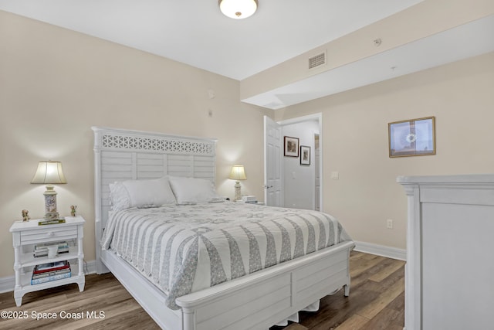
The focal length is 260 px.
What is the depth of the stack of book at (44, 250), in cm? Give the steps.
Endpoints: (33, 252), (69, 246)
Physical span ≈ 36.6 cm
Span in pixels = sqrt((69 - 33)^2 + (252 - 246)^2) = 36 px
Distance from the camera = focal length * physical span / span in pixels = 260 * 36.6 / 36 = 264.3 cm
